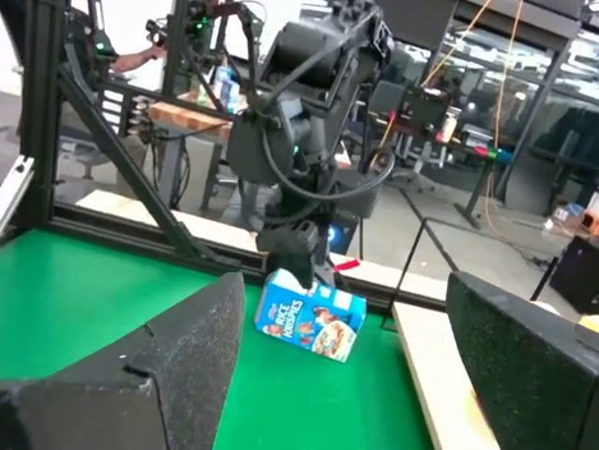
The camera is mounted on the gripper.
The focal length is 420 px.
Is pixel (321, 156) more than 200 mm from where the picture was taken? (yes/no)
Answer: Yes.
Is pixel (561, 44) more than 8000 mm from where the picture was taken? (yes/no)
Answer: No.
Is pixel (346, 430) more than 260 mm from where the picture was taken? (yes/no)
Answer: Yes.
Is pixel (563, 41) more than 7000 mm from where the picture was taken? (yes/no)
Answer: No.
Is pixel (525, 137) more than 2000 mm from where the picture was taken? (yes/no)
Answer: Yes.
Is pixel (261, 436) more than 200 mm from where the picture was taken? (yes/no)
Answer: Yes.
